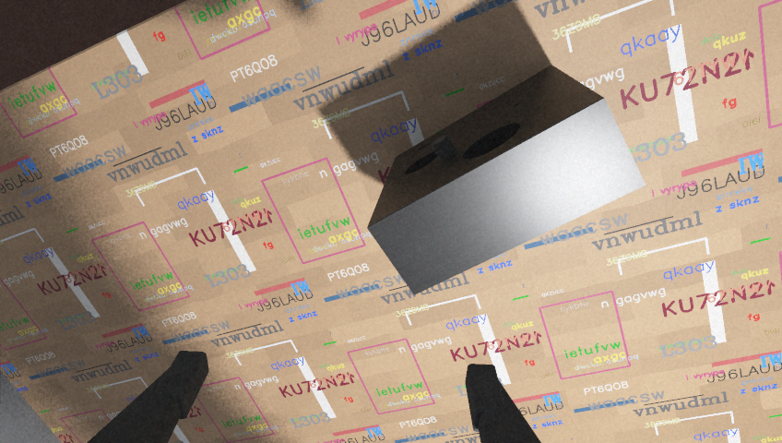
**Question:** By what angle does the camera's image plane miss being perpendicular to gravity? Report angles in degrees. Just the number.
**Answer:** 25

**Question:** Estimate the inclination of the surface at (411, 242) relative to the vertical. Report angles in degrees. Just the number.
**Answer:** 90

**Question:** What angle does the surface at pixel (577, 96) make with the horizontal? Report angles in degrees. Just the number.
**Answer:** 90

